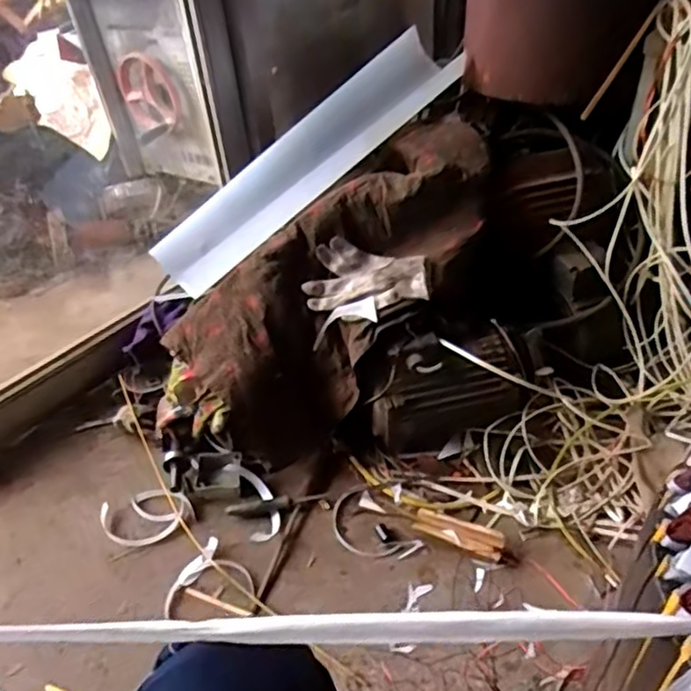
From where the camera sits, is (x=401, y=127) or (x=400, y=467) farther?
(x=401, y=127)

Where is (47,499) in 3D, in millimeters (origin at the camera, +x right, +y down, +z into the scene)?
(-482, 250, 1071)

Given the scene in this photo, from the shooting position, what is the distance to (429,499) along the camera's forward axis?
3.377ft

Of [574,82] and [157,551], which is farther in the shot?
[574,82]

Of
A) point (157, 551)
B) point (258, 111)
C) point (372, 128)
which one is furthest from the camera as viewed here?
point (258, 111)

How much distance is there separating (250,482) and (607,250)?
2.265ft

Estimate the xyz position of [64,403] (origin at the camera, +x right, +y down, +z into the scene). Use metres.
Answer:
(-0.514, 0.107, 1.211)

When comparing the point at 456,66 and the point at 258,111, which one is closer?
the point at 456,66

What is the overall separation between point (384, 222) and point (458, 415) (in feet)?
1.075

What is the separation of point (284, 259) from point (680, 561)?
79.1 cm

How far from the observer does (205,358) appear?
991 mm

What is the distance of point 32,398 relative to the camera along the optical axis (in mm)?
1153

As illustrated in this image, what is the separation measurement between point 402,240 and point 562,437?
42.4cm

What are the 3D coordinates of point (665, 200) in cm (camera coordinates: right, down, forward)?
(48.9, -22.1, 100.9)

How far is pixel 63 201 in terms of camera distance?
4.627ft

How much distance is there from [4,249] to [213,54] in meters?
0.490

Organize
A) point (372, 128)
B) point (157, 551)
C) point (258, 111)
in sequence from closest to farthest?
point (157, 551) < point (372, 128) < point (258, 111)

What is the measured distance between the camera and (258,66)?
4.131 ft

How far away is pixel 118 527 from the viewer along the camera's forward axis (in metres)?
1.031

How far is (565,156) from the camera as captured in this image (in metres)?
1.125

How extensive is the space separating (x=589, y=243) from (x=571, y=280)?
0.240 ft

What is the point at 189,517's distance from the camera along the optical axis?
41.34 inches

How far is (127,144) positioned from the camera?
1.592 metres
